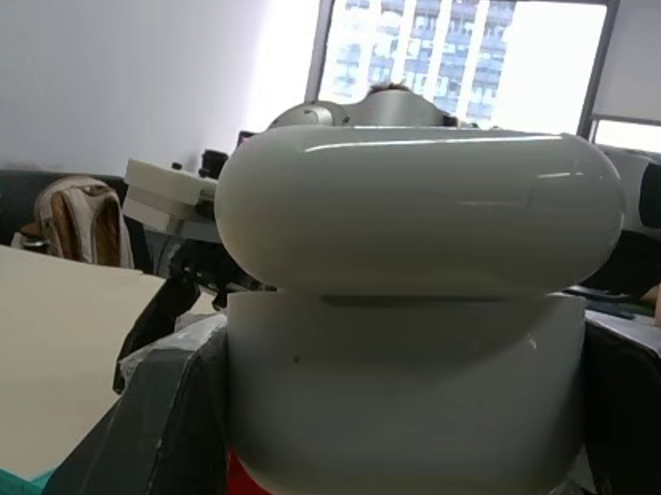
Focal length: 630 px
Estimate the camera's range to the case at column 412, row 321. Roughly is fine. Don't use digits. Eight centimetres.
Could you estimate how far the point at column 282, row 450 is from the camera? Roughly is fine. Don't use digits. Eight centimetres.
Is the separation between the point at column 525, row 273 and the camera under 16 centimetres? Yes.
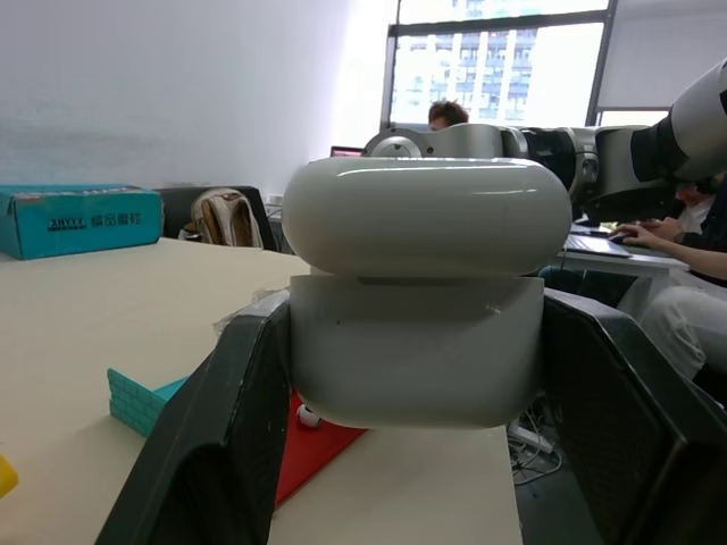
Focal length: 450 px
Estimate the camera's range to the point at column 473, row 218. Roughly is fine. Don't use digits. Seven centimetres.
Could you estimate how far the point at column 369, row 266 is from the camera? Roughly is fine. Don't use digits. Eight centimetres.
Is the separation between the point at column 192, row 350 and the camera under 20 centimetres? No.
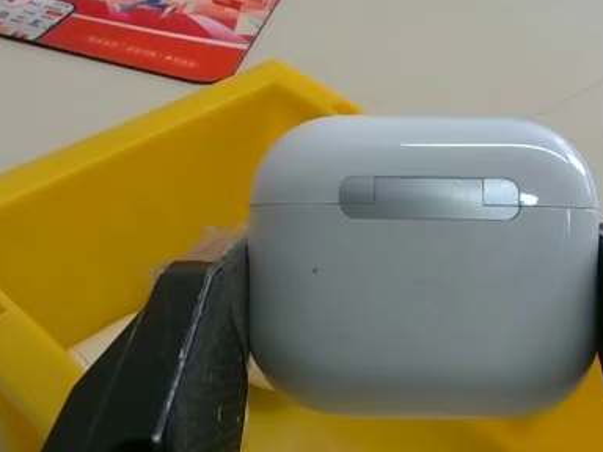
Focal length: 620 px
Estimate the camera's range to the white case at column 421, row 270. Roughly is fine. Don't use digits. Nine centimetres.
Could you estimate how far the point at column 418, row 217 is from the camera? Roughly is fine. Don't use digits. Nine centimetres.
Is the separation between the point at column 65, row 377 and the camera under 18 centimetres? Yes.
